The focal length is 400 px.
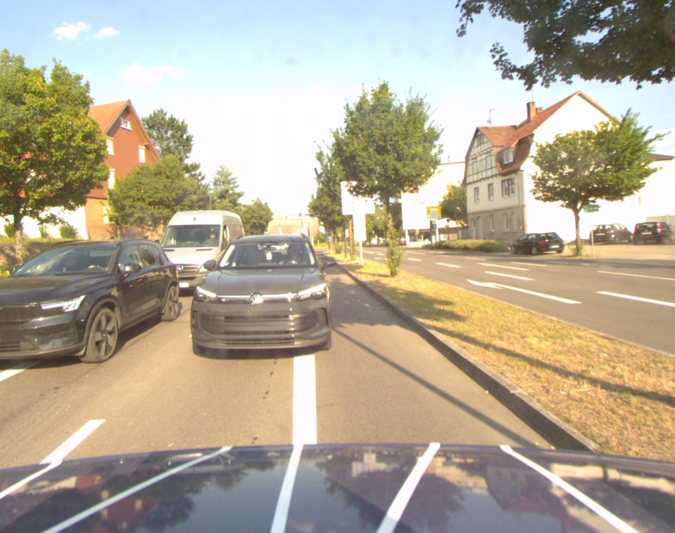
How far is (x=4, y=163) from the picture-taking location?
1272cm

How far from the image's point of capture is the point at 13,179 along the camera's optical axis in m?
13.1

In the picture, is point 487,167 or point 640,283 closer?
point 640,283

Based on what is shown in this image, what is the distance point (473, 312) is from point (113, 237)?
110 ft

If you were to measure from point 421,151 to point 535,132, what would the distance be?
25388mm

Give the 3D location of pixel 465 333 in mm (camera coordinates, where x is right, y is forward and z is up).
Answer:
(1916, 6441, -1006)

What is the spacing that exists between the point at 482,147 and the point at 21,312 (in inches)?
1645

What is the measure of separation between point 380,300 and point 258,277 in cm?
457

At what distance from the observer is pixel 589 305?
31.2ft

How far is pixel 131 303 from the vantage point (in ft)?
19.3

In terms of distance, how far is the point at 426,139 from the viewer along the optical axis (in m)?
12.6

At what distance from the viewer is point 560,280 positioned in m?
14.4

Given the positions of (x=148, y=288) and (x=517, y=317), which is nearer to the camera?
(x=148, y=288)

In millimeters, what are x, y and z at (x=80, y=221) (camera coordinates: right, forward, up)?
(-20236, 29614, 3525)

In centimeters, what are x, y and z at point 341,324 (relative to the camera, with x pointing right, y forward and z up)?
(3, 792, -111)

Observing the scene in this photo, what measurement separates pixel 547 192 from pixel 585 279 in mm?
12678

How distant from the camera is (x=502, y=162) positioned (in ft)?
122

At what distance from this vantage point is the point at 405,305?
29.2 feet

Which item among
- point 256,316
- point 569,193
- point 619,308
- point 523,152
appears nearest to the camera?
point 256,316

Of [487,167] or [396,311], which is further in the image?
[487,167]

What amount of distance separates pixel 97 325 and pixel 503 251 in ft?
103

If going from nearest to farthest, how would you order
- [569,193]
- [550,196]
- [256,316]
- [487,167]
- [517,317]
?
[256,316] < [517,317] < [569,193] < [550,196] < [487,167]

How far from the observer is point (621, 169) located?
2097 cm
